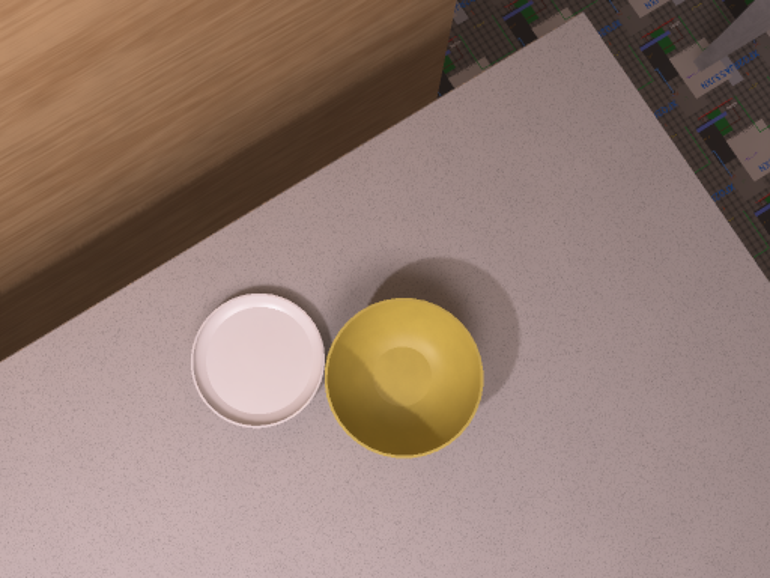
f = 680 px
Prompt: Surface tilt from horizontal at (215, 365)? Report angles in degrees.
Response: ~0°

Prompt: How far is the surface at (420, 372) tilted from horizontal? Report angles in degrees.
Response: ~0°

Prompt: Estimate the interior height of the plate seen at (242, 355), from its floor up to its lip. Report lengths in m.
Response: ~0.01 m

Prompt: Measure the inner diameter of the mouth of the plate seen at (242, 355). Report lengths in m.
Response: ~0.15 m

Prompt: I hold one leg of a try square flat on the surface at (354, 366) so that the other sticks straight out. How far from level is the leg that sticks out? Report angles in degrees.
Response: ~45°

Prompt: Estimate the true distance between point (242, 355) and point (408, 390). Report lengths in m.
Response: ~0.20 m

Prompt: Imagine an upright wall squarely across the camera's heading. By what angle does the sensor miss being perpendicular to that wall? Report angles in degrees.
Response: ~6°

